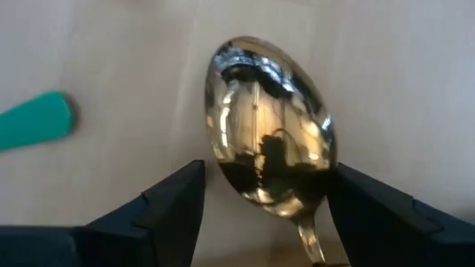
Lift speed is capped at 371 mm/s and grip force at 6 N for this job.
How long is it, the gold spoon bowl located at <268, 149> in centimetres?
7.1
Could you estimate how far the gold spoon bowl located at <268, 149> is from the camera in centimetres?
9.4
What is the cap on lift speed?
371 mm/s
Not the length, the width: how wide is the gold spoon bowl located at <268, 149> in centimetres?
4.0
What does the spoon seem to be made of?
Polished metal
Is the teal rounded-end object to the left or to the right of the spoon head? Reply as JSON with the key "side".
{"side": "left"}
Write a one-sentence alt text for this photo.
A shiny gold spoon head near two black gripper fingers, with a teal object off to the left.
